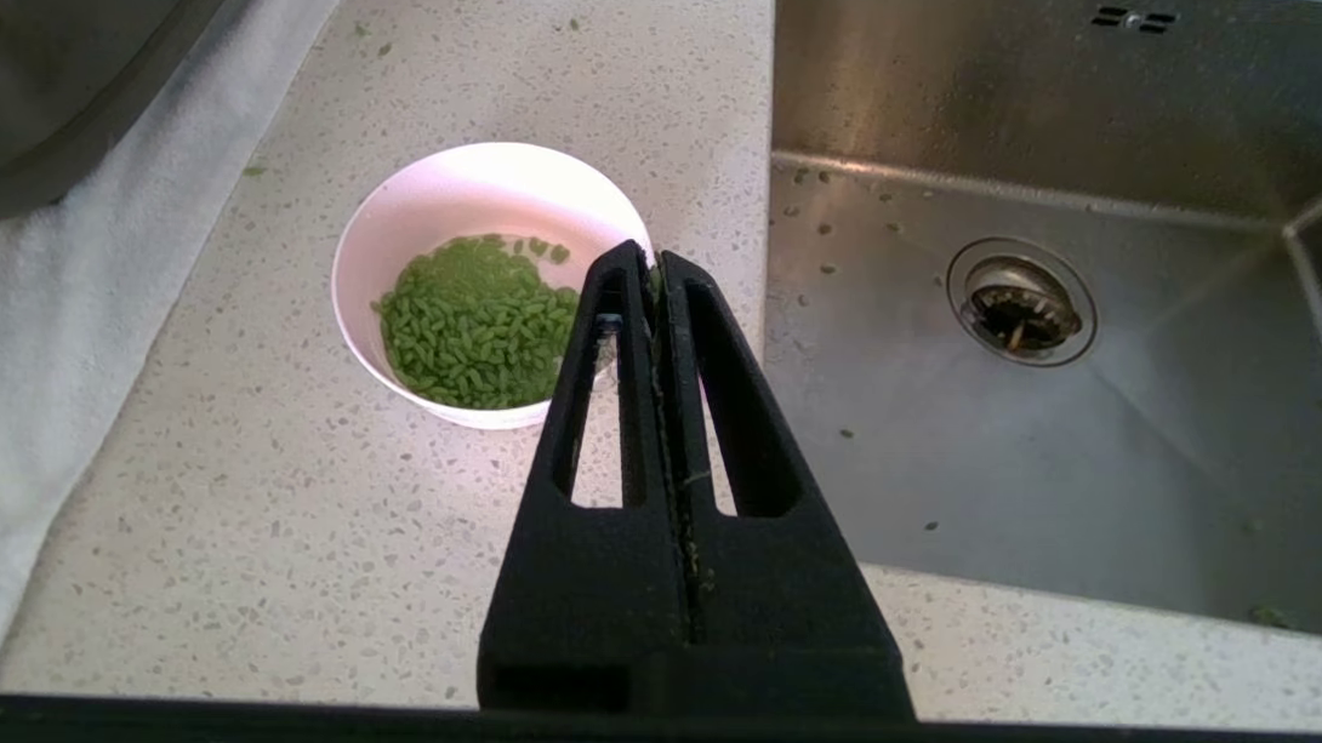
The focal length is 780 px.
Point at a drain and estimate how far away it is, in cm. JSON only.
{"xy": [1023, 304], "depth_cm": 55.0}
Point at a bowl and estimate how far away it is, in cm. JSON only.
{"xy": [510, 189], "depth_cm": 31.2}
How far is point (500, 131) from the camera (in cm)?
36.6
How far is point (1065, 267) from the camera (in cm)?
56.8
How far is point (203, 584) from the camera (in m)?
0.271
